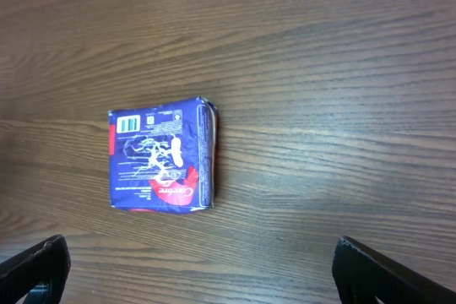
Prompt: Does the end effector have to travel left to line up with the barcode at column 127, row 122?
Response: yep

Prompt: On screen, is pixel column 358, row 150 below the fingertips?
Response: nope

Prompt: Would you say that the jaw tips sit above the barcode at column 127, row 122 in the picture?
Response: nope

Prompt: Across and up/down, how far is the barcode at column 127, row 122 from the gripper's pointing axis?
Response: 8.6 centimeters left, then 3.2 centimeters down

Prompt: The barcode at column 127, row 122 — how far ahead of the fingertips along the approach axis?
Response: 23.5 centimeters

